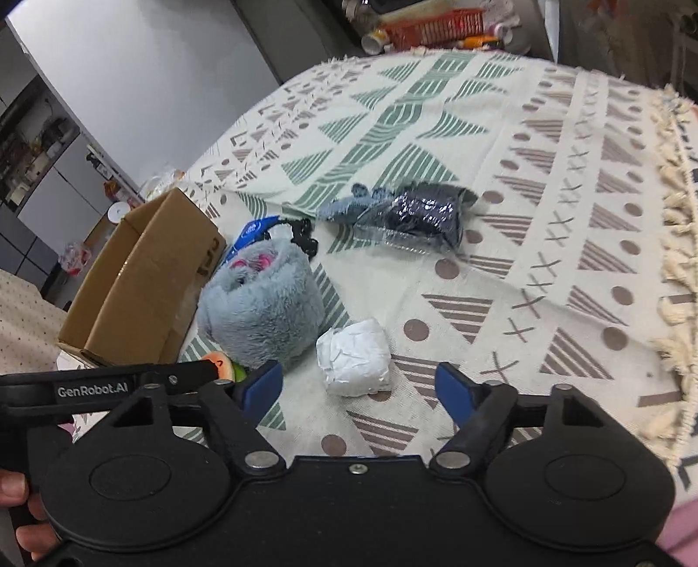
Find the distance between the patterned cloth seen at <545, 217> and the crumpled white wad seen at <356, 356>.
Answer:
approx. 17.7 centimeters
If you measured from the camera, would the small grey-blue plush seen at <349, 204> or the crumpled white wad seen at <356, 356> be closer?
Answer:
the crumpled white wad
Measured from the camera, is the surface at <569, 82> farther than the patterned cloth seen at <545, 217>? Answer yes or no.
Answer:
yes
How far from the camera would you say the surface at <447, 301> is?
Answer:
approx. 21.0 centimeters
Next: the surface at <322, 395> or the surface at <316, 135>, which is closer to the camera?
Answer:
the surface at <322, 395>
